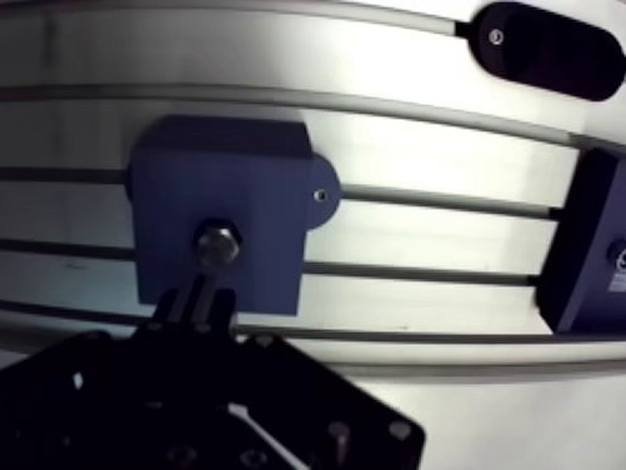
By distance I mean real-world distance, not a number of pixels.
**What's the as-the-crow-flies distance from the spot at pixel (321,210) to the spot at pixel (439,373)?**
15.8 centimeters

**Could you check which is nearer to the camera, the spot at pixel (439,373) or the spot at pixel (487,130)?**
the spot at pixel (487,130)

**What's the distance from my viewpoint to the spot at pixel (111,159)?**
25.1 centimeters

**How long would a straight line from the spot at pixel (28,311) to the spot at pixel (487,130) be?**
32.7 centimeters

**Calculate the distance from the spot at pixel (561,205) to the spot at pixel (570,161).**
3.0 centimeters

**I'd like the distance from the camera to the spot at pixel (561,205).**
28.0 centimeters

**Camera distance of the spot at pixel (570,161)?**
26.8 centimeters

